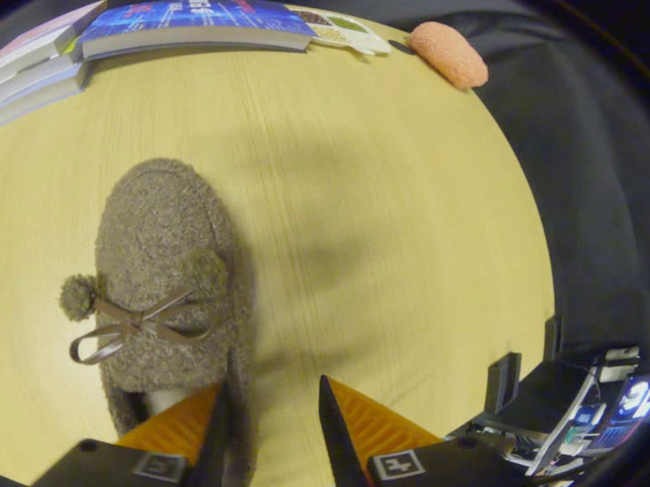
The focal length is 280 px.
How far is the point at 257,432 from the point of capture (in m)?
0.149

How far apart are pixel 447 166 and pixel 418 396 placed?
0.277 meters

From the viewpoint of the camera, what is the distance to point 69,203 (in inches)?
5.66

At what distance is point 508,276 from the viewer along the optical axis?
294mm

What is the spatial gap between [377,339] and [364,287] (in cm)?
4.7

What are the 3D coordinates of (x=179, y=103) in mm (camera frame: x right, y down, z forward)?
(-120, -149, 202)

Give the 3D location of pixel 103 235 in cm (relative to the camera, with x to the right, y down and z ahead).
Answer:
(-10.7, -0.9, 11.0)

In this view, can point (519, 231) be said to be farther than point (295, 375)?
Yes

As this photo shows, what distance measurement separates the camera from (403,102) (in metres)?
0.319

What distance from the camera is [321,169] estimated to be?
228 millimetres

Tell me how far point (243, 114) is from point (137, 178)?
139 millimetres

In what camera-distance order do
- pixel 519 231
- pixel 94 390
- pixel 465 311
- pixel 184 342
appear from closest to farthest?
pixel 184 342 < pixel 94 390 < pixel 465 311 < pixel 519 231

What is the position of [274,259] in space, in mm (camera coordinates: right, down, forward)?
(-34, 12, 191)

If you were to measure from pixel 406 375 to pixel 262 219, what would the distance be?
0.601 ft

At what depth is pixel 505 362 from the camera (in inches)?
9.90

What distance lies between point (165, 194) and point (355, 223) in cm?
14.4

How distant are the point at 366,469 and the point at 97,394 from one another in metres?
0.177

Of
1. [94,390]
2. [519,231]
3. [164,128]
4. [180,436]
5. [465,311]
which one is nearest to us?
[180,436]

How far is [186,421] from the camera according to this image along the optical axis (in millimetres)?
81

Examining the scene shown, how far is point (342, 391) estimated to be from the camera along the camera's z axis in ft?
0.395

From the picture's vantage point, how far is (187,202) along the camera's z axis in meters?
0.126

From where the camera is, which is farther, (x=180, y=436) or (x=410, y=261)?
(x=410, y=261)

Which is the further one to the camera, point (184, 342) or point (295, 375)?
point (295, 375)
